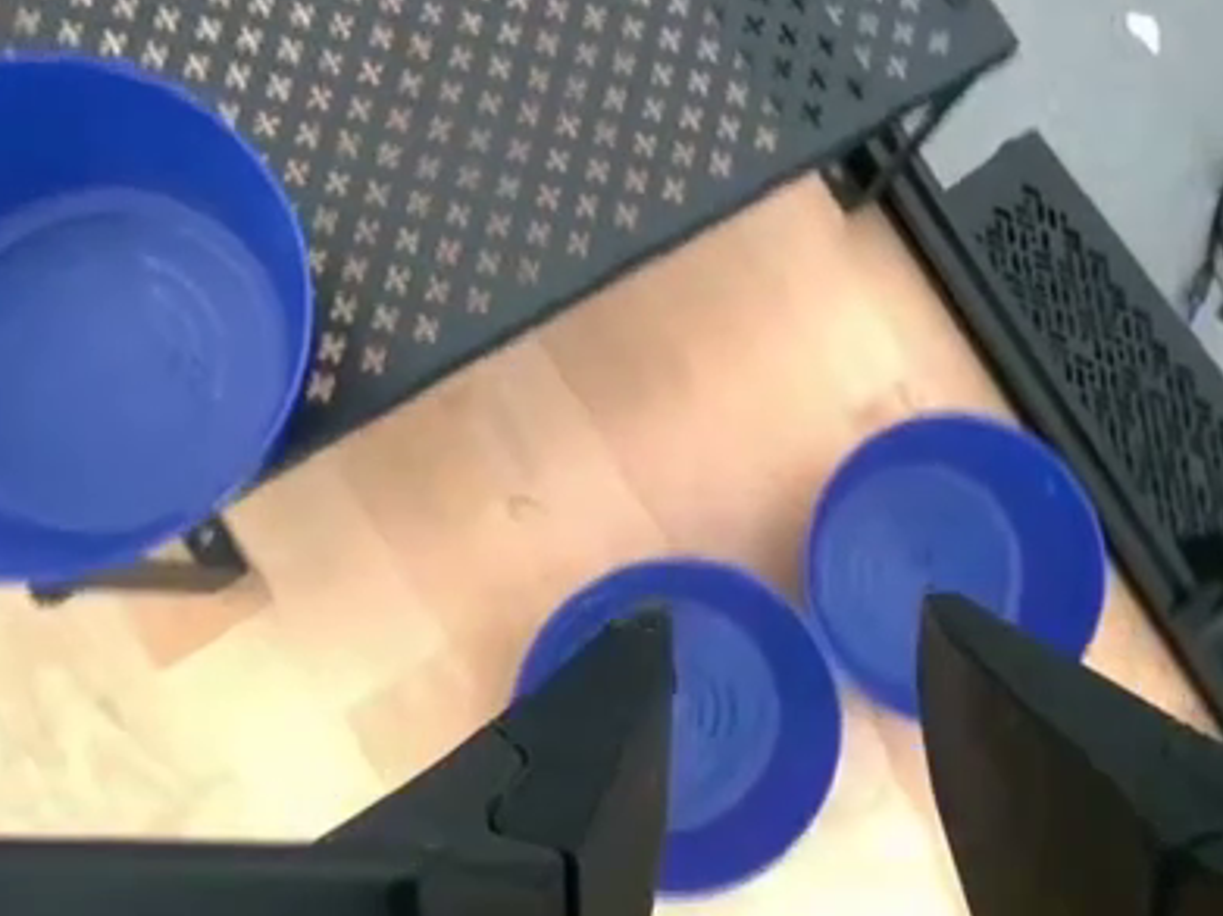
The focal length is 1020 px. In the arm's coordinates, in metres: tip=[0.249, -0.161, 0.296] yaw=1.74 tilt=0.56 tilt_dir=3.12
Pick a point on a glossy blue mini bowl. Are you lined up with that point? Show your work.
Glossy blue mini bowl: at (14, 332)
Where the gripper would land: (632, 649)
Error right in the image ≈ -0.171 m
Error up in the image ≈ 0.080 m
Image right, in the arm's axes = (cos(yaw), sin(yaw)) = (cos(1.74), sin(1.74)) = (-0.168, 0.986)
Image up, in the arm's axes = (-sin(yaw), cos(yaw)) = (-0.986, -0.168)
Move = error right · image right + error up · image up = -0.171 · (-0.168, 0.986) + 0.080 · (-0.986, -0.168) = (-0.050, -0.182) m
Goal = tip + move = (0.249, -0.161) + (-0.050, -0.182) = (0.199, -0.343) m
Distance to move = √((-0.050)² + (-0.182)²) = 0.189 m
Lined up (within 0.02 m)? 0.189 ≥ 0.02, so no
